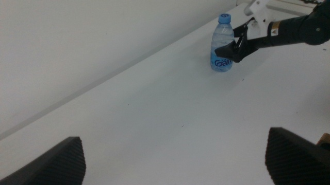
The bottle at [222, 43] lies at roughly 613 mm from the camera.
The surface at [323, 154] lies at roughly 87 mm from the camera.
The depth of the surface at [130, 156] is 510 mm.
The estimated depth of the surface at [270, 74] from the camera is 641 mm.
